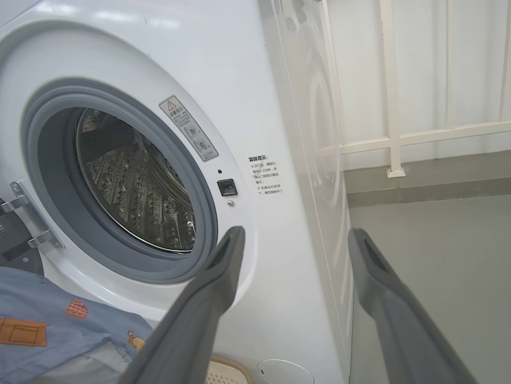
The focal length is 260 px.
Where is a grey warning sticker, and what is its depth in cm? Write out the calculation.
Location: (175, 111)
Endpoints: (166, 100), (213, 158)
Size in pixels = √((213 - 166)² + (158 - 100)²) = 75 px
Actual size ≈ 8.2 cm
Distance = focal length × actual size / size in pixels = 260 × 8.2 / 75 = 28.4 cm
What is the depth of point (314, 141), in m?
0.358
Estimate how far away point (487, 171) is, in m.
0.915
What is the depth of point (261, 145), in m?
0.265
